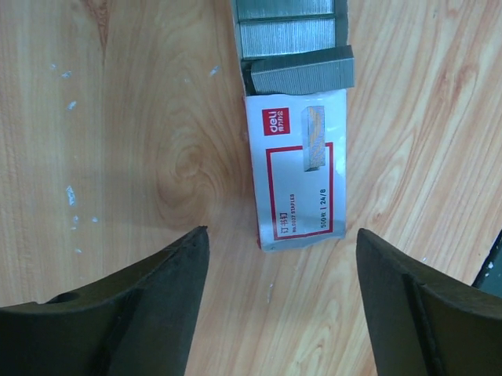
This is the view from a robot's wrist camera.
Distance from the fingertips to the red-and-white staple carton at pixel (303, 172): 29 millimetres.
